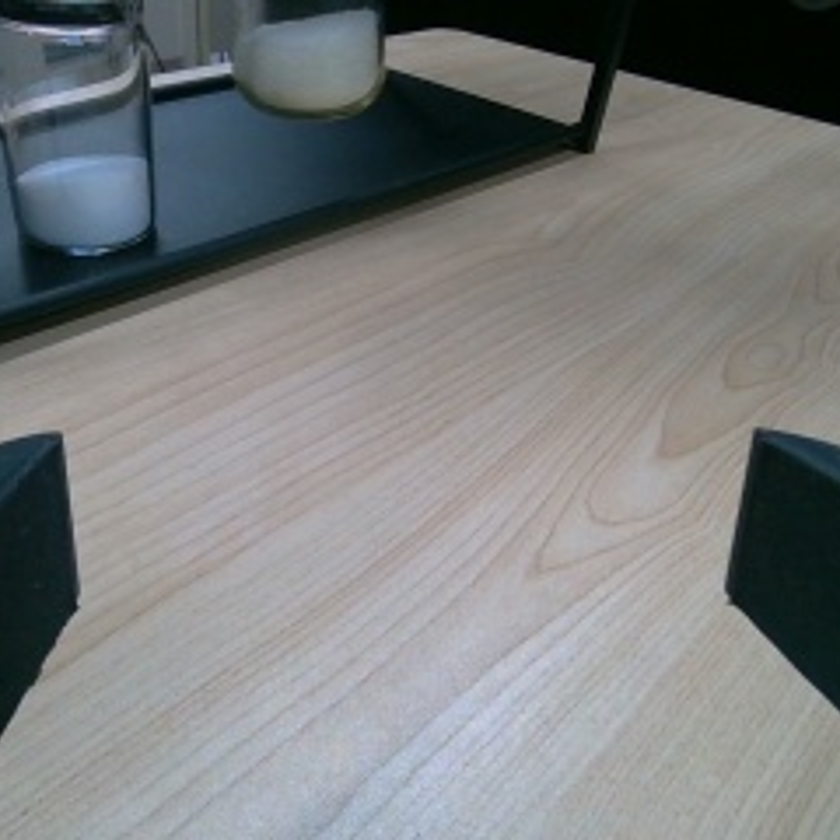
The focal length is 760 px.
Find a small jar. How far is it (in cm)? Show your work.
Location: (68, 54)
Edges: (0, 131), (147, 119)
Span in the image = √((147 − 0)² + (131 − 119)²) = 147 px
True span ≈ 5.7 cm
Depth = focal length × true span ÷ span in the image = 760 × 5.7 ÷ 147 = 29.5 cm
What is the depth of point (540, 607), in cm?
19.4
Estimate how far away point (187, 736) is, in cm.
16.2
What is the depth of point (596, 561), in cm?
20.7
